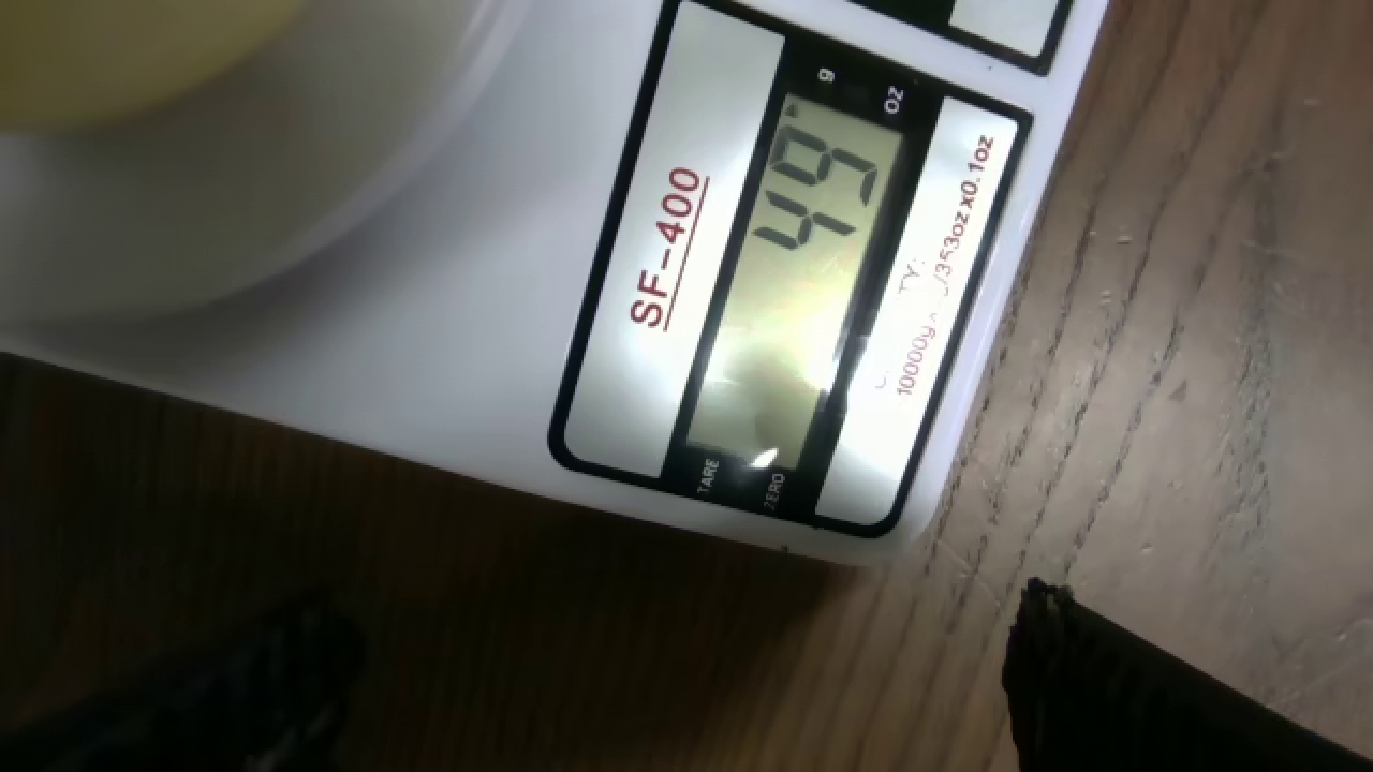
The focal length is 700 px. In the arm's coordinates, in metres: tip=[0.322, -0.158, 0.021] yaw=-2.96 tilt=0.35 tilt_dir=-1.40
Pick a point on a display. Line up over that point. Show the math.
Display: at (831, 159)
Going straight down, the gripper lands at: (683, 556)
Offset right in the picture ≈ 0.021 m
Offset up in the picture ≈ 0.065 m
Picture right, in the arm's axes = (cos(yaw), sin(yaw)) = (cos(-2.96), sin(-2.96)) = (-0.984, -0.181)
Picture up, in the arm's axes = (-sin(yaw), cos(yaw)) = (0.181, -0.984)
Move = offset right · picture right + offset up · picture up = 0.021 · (-0.984, -0.181) + 0.065 · (0.181, -0.984) = (-0.009, -0.068) m
New position = tip + move = (0.322, -0.158) + (-0.009, -0.068) = (0.313, -0.226) m
Distance to move = √((-0.009)² + (-0.068)²) = 0.069 m
Already lined up (within 0.02 m)? 0.069 ≥ 0.02, so no
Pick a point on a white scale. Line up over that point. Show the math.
White scale: at (651, 320)
Going straight down, the gripper lands at: (683, 556)
Offset right in the picture ≈ -0.004 m
Offset up in the picture ≈ 0.042 m
Picture right, in the arm's axes = (cos(yaw), sin(yaw)) = (cos(-2.96), sin(-2.96)) = (-0.984, -0.181)
Picture up, in the arm's axes = (-sin(yaw), cos(yaw)) = (0.181, -0.984)
Move = offset right · picture right + offset up · picture up = -0.004 · (-0.984, -0.181) + 0.042 · (0.181, -0.984) = (0.012, -0.041) m
New position = tip + move = (0.322, -0.158) + (0.012, -0.041) = (0.334, -0.199) m
Distance to move = √(0.012² + (-0.041)²) = 0.043 m
Already lined up (within 0.02 m)? 0.043 ≥ 0.02, so no
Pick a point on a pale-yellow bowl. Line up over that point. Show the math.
Pale-yellow bowl: at (101, 56)
Going straight down, the gripper lands at: (683, 556)
Offset right in the picture ≈ -0.062 m
Offset up in the picture ≈ 0.070 m
Picture right, in the arm's axes = (cos(yaw), sin(yaw)) = (cos(-2.96), sin(-2.96)) = (-0.984, -0.181)
Picture up, in the arm's axes = (-sin(yaw), cos(yaw)) = (0.181, -0.984)
Move = offset right · picture right + offset up · picture up = -0.062 · (-0.984, -0.181) + 0.070 · (0.181, -0.984) = (0.074, -0.058) m
New position = tip + move = (0.322, -0.158) + (0.074, -0.058) = (0.396, -0.216) m
Distance to move = √(0.074² + (-0.058)²) = 0.094 m
Already lined up (within 0.02 m)? 0.094 ≥ 0.02, so no
